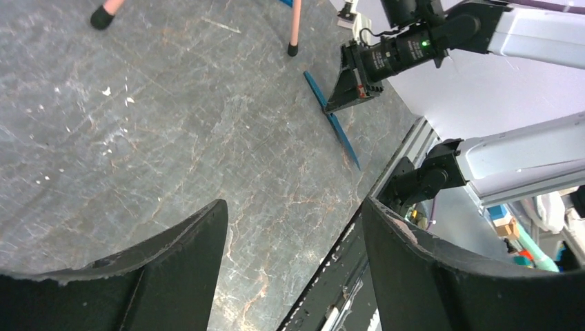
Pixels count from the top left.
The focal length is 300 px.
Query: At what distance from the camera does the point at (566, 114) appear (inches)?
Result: 25.4 inches.
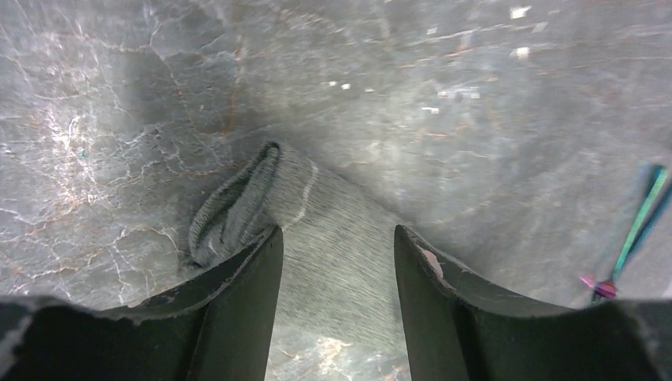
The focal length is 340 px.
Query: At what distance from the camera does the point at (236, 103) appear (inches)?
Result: 5.9 inches.
